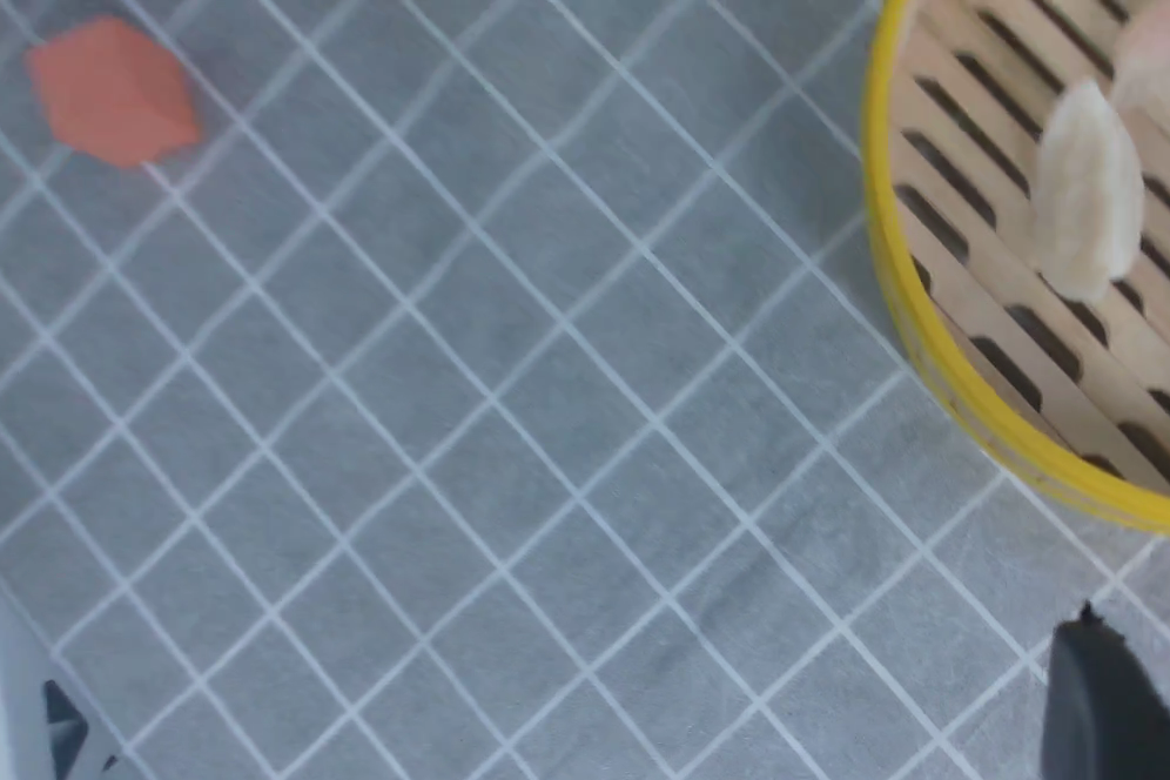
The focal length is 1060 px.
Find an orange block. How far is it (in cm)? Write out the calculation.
Pixel: (111, 86)
Edge pixels: (47, 120), (180, 66)
Size in pixels = sqrt((180 - 47)^2 + (120 - 66)^2) = 144 px
Real size: about 5.3 cm
Distance = focal length * real size / size in pixels = 1060 * 5.3 / 144 = 39.0 cm
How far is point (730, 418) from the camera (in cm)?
37.9
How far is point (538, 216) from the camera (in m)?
0.394
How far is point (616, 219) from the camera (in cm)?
38.8
